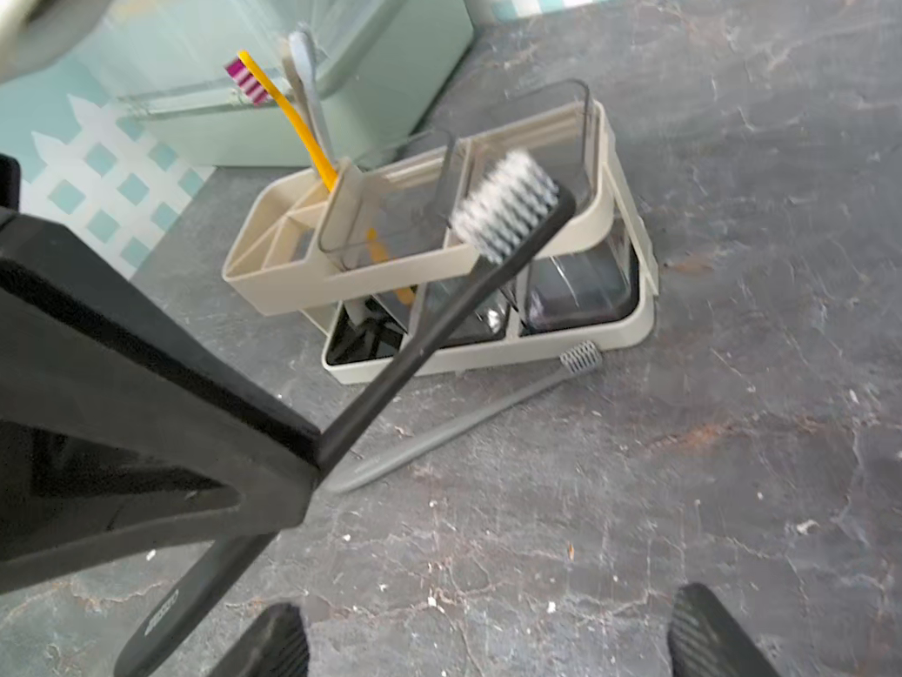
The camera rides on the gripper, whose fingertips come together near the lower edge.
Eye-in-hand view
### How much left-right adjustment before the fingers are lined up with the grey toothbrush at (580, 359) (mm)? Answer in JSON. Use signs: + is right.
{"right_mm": 56}

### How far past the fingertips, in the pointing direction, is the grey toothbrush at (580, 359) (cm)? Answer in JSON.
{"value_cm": 22.0}

